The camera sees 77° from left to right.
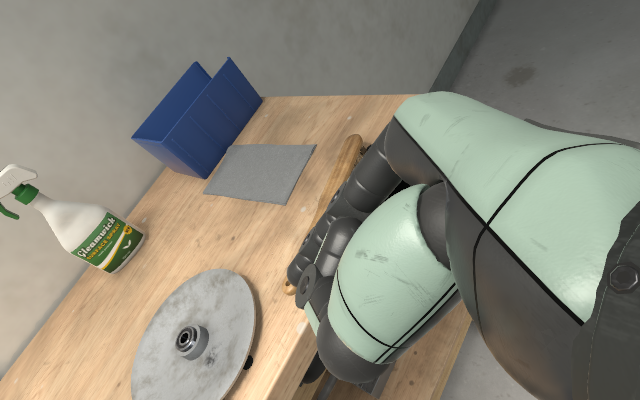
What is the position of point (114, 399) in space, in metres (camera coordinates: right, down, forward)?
(-0.312, 0.303, 0.606)

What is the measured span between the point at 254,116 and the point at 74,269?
0.523 metres

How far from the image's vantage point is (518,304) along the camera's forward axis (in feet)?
0.202

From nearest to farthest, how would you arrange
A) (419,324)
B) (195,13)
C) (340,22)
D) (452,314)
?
(419,324) < (195,13) < (452,314) < (340,22)

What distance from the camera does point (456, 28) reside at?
6.246 ft

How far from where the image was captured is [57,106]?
31.98 inches

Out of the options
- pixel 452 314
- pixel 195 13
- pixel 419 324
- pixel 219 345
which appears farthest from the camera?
pixel 452 314

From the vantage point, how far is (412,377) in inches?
40.26

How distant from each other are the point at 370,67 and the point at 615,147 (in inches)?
59.73

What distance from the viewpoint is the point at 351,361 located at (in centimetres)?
10.5

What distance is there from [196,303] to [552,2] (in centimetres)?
214.2

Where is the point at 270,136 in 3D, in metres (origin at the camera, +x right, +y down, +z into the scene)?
(-0.100, -0.129, 0.811)

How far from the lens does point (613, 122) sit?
1406 mm

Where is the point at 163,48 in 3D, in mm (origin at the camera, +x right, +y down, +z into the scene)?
(-369, -358, 944)

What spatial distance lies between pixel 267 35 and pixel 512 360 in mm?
1203

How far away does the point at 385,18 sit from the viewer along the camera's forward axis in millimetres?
1513

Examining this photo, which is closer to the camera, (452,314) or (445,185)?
(445,185)

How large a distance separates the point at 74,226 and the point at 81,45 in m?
0.381

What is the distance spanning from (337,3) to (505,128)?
1388mm

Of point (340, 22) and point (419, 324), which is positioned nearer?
point (419, 324)

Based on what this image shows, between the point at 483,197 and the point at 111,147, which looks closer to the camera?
the point at 483,197

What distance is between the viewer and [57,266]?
0.860 meters

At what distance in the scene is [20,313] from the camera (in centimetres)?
82.6
